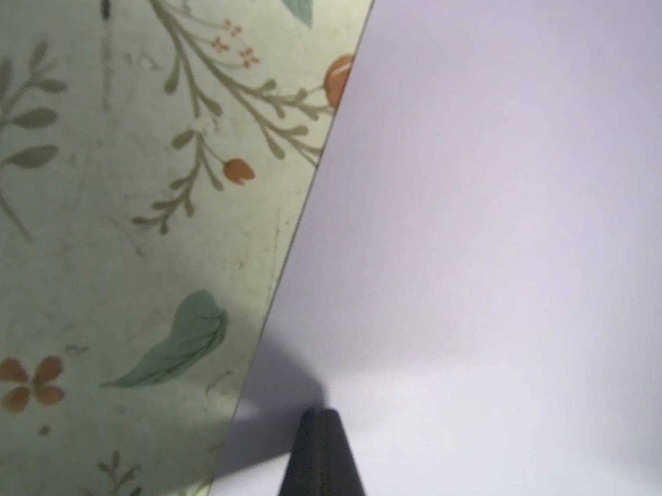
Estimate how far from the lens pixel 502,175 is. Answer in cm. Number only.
9.5
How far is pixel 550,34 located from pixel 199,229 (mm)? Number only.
98
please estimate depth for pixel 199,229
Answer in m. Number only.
0.076
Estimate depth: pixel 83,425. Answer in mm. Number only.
78
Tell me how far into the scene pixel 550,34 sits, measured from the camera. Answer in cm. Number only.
9.0
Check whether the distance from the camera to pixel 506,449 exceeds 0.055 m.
yes
